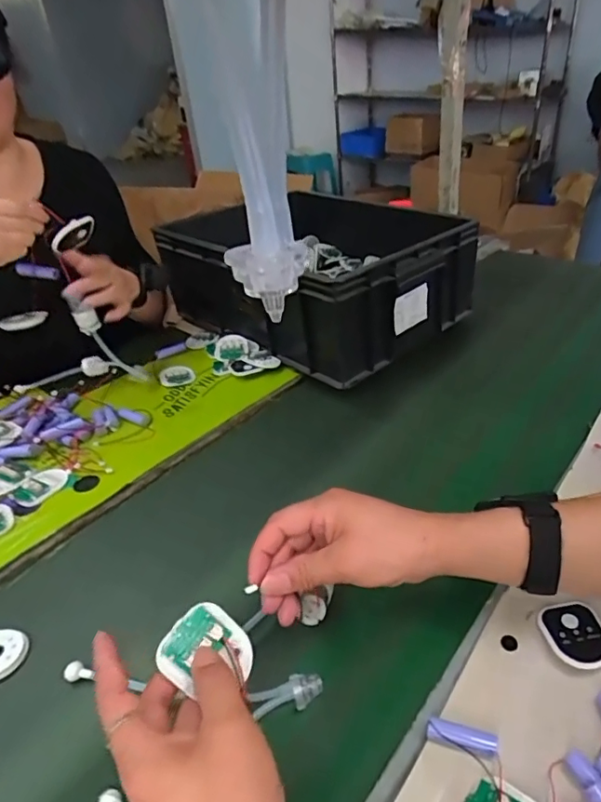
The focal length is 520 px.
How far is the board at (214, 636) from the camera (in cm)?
34.0
